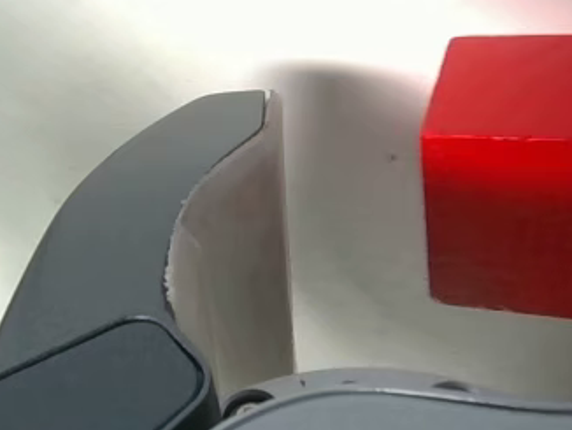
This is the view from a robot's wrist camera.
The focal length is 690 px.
Would you say the red cube at (x=555, y=176) is behind point (x=444, y=41), depth-wise, from the camera's view? Yes or no? -> No
Depth-wise, which is further back, point (x=92, y=337) or point (x=53, y=130)? -> Point (x=53, y=130)
Compute the norm of the vector from the red cube at (x=555, y=176) to point (x=444, y=41). Answer in inches. -> 2.0 inches
How much further from the lens than point (x=104, y=274) is point (x=325, y=301)? Answer in inches. -> 5.0 inches
Compute the depth of point (x=325, y=199) in camera coordinates. Answer in inches. -> 7.2 inches
depth from camera for point (x=111, y=100)
Answer in inches. -> 7.4 inches
